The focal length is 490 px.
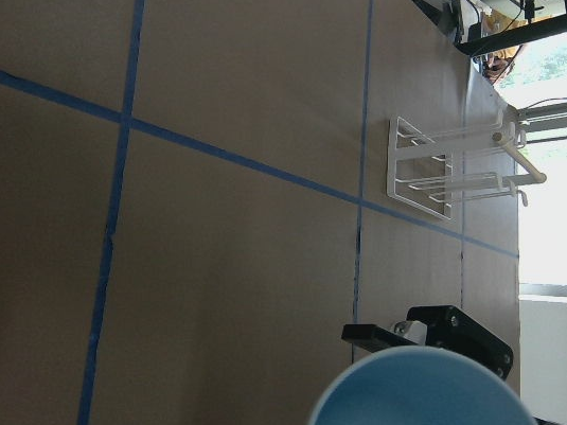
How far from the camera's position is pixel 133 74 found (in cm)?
43.6

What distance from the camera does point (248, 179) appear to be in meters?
0.545

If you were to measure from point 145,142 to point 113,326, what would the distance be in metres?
0.164

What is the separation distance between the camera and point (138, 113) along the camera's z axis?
43.8cm

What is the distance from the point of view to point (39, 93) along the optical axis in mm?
371

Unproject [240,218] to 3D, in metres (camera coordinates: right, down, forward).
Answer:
(-0.047, 0.007, 0.532)

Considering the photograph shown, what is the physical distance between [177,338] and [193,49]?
28.4 centimetres

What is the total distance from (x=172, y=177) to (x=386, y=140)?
1.425ft

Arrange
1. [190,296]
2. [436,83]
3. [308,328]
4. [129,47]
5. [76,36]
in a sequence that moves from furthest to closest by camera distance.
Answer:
[436,83] → [308,328] → [190,296] → [129,47] → [76,36]

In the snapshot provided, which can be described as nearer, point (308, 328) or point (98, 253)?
point (98, 253)

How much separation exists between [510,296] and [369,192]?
0.710m

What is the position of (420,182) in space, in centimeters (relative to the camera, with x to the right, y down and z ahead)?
(22.5, -4.9, 81.9)

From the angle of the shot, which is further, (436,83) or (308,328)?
(436,83)

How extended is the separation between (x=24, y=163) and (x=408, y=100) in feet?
2.201

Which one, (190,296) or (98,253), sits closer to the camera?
(98,253)

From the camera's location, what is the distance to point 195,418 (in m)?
0.474

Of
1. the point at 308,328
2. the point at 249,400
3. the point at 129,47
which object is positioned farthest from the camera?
the point at 308,328

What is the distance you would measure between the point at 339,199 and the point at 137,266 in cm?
33.2

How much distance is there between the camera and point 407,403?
250 mm

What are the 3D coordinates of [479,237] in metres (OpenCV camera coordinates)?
(0.433, 0.056, 1.105)

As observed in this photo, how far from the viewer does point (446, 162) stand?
976 mm

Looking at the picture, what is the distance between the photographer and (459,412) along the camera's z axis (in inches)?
9.59

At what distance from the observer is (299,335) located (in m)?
0.603
